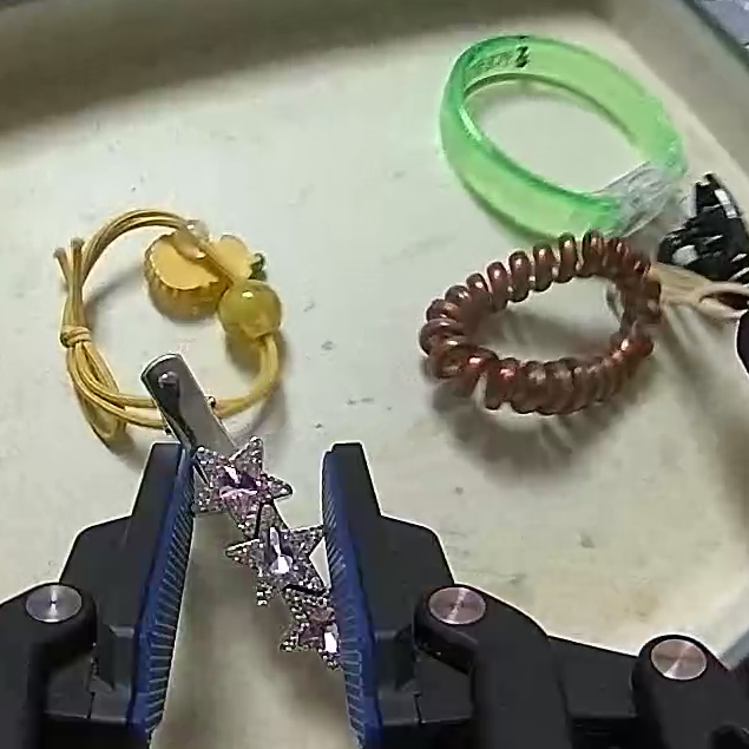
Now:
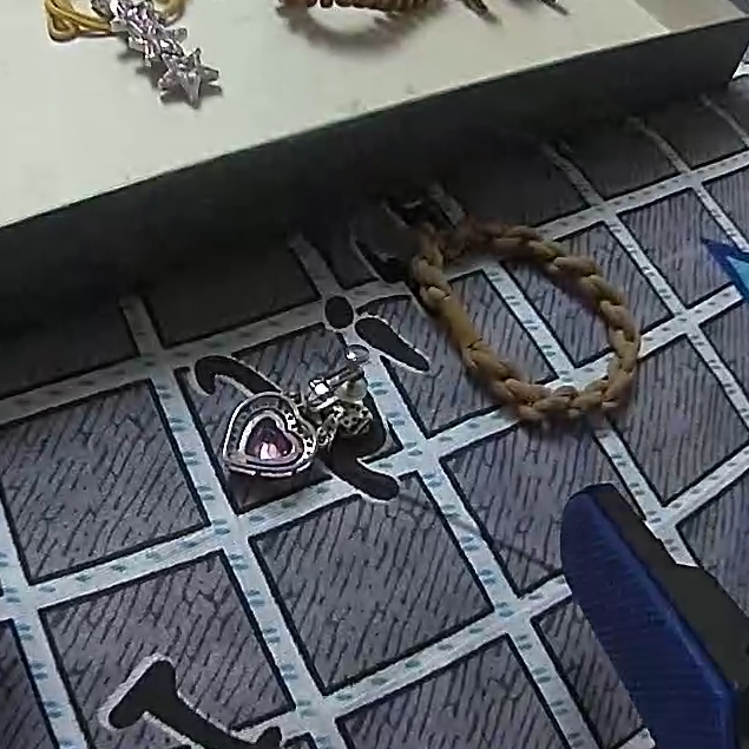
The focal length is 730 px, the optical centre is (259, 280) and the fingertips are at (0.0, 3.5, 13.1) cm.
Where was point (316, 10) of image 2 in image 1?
[487, 407]
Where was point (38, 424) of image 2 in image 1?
out of view
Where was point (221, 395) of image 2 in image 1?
out of view
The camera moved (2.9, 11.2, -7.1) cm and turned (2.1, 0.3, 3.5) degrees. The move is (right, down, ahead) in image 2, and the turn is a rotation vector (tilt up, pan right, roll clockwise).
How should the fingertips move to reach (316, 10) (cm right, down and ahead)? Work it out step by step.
In image 1: (487, 407)
Lens distortion: small
With the camera's turn undone = (487, 407) rotated by (-2.1, -0.3, -3.5) degrees = (493, 420)
Disparity in y = 420 − 10 = 410 px
Pixels from centre = 420 − 280 = 140 px
Depth = (focal length × move down − pixels from centre × move ahead) / disparity = (730 × 11.2 − 140 × (-7.1)) / 410 = (8176 − (-994)) / 410 = 9170 / 410 = 22.4 cm
Right of the camera ≈ 1.8 cm
Down from the camera ≈ -8.8 cm
From the fingertips = (right, down, depth) − fingertips = (1.8, -8.8, 22.4) − (0.0, 3.5, 13.1) = (1.8, -12.3, 9.3) cm
Would the fingertips close on that exact spot? no
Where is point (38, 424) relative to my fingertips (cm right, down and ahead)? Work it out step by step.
In image 1: out of view, so can't triangulate
Depth by eye ≈ 14.4 cm
Right of the camera ≈ -4.6 cm
Down from the camera ≈ 3.0 cm
From the fingertips = (right, down, depth) − fingertips = (-4.6, 3.0, 14.4) − (0.0, 3.5, 13.1) = (-4.6, -0.5, 1.3) cm
Would the fingertips close on that exact spot? maybe
